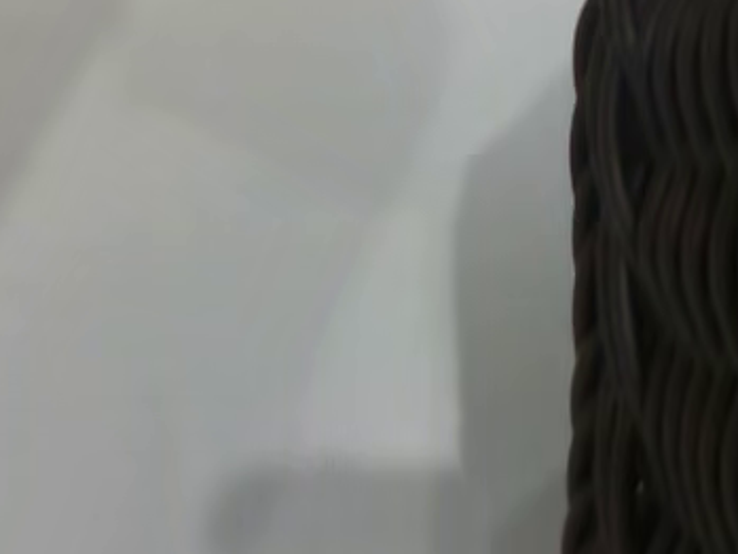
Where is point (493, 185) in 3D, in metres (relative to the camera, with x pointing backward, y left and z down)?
(-0.306, -0.029, -0.022)

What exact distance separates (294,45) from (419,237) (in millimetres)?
56

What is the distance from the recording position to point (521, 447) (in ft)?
0.963

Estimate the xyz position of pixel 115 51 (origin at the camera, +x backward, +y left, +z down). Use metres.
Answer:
(-0.316, 0.061, -0.054)

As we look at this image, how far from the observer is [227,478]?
29.5 centimetres

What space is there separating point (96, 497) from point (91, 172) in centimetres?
7.7

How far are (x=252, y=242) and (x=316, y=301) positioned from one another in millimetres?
21

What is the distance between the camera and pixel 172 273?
0.305 meters

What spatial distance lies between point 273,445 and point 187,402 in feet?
0.074

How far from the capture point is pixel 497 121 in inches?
12.17

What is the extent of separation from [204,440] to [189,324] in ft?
0.090

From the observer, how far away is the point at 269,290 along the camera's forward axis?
304 millimetres

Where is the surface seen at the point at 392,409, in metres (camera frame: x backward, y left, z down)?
(-0.297, -0.005, 0.031)

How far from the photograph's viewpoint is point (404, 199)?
12.09 inches

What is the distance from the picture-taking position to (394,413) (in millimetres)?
297

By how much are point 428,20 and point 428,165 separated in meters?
0.036

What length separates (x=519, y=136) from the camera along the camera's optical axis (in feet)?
1.010

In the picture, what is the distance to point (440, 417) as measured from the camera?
0.296 meters
